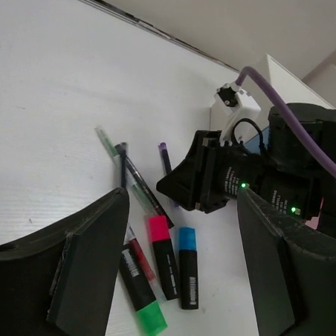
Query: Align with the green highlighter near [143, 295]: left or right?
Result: left
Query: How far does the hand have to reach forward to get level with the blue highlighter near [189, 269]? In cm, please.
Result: 4.9
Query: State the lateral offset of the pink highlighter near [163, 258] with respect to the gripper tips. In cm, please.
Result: left: 3.2
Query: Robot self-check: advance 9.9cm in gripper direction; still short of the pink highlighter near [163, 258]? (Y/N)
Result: N
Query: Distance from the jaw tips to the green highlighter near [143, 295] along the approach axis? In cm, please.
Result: 0.8
